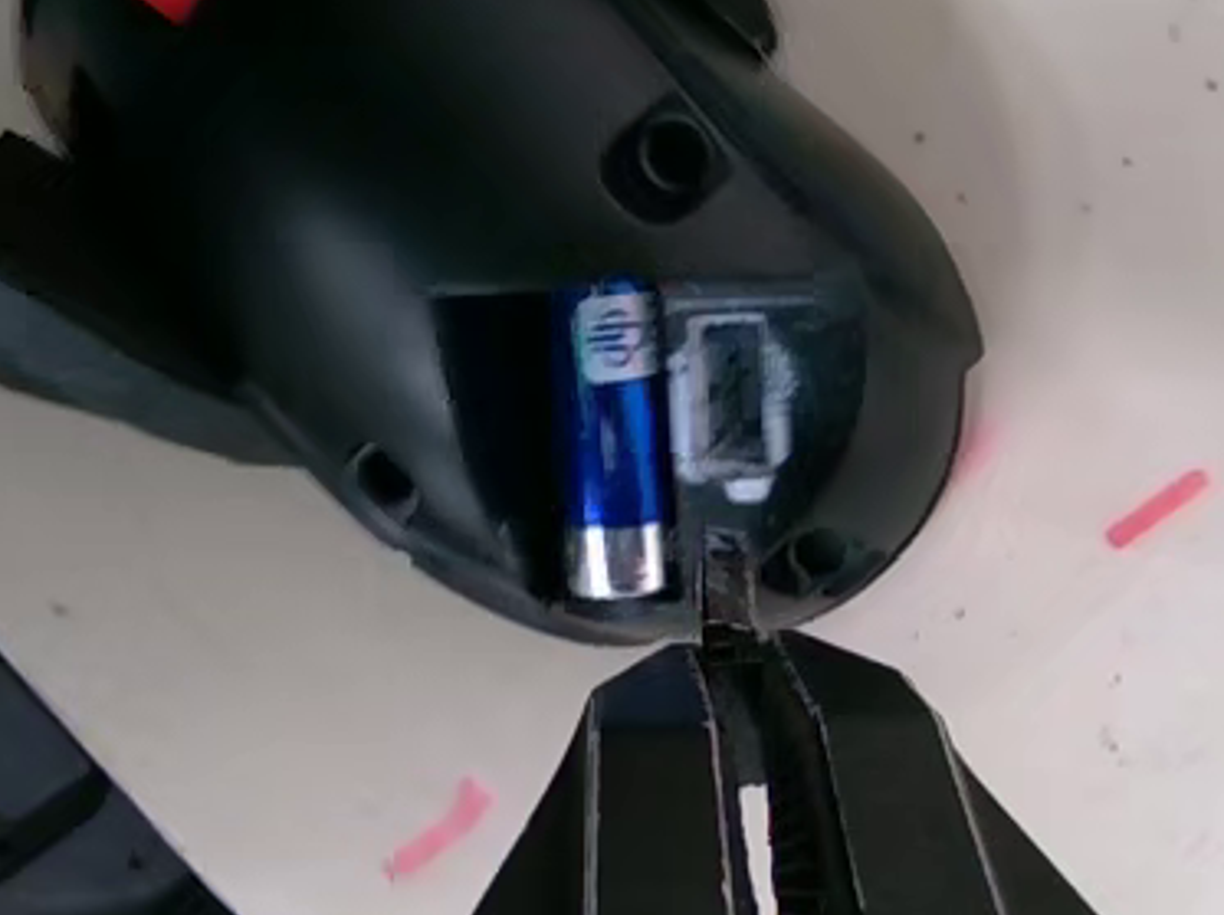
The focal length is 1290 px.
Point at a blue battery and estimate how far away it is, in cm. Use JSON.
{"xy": [608, 323], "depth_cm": 12.1}
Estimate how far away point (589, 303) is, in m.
0.120
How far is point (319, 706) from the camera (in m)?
0.183
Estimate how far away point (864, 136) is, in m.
0.132
